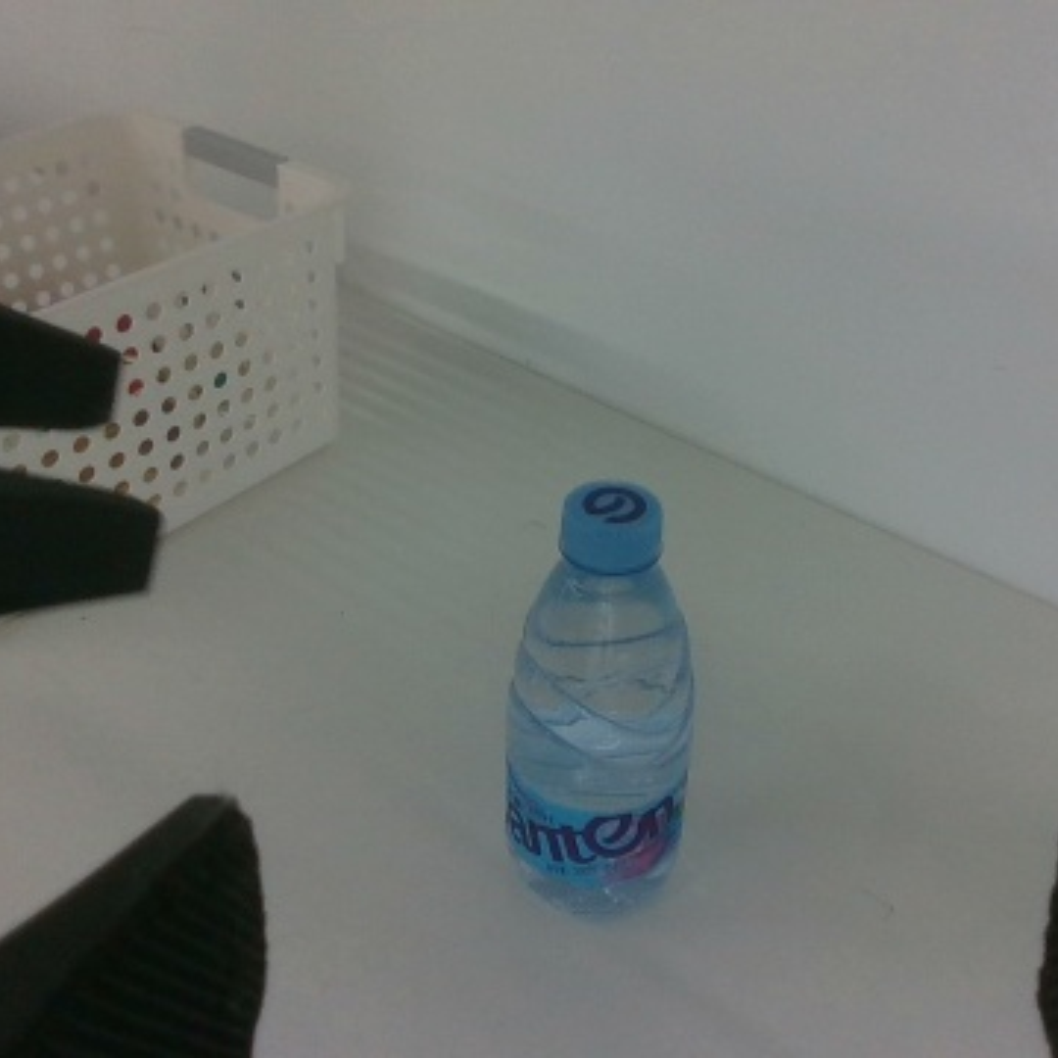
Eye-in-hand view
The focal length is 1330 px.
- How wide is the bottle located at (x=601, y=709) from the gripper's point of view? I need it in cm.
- about 6 centimeters
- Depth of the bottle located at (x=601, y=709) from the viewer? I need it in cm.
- about 42 centimeters
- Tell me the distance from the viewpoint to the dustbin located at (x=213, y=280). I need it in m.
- about 0.61 meters
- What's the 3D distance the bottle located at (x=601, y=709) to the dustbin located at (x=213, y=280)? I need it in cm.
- about 31 centimeters
